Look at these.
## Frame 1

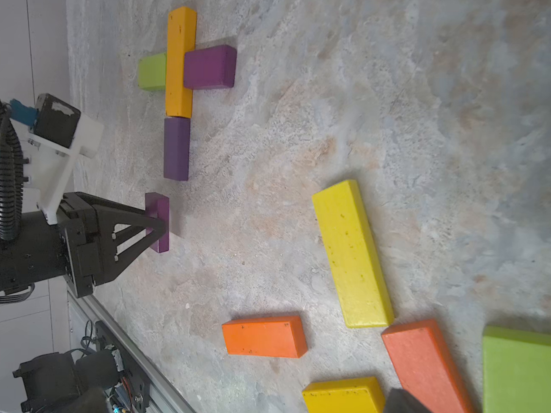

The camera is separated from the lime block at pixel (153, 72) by thirty-three centimetres.
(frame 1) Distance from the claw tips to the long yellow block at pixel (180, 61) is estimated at thirty centimetres.
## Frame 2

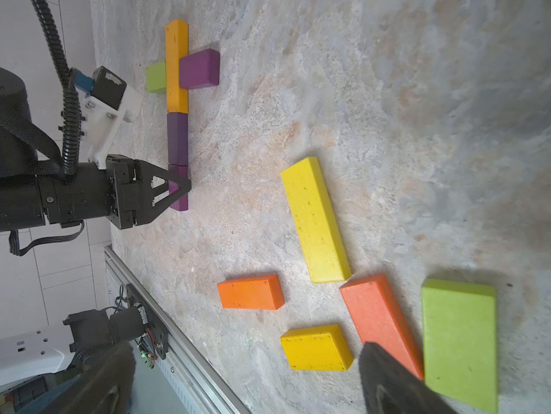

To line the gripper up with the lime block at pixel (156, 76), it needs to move thirteen centimetres to the left.
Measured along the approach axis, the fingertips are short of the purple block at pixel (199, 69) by twenty-three centimetres.
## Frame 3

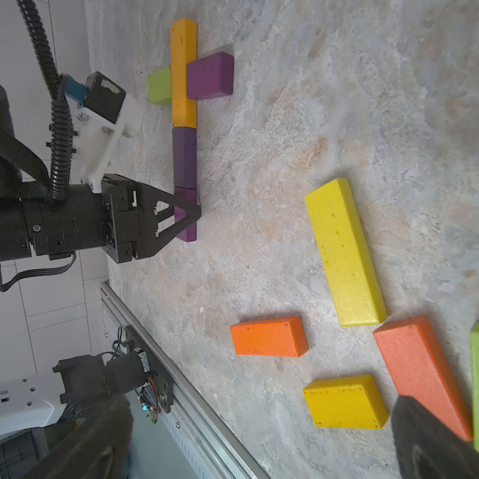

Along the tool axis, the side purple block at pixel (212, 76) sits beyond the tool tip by twenty-three centimetres.
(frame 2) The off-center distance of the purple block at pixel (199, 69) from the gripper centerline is five centimetres to the left.
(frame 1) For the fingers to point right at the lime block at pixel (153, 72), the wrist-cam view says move up.
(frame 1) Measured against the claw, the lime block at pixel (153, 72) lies left.
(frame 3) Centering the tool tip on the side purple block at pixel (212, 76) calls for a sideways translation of five centimetres to the left.
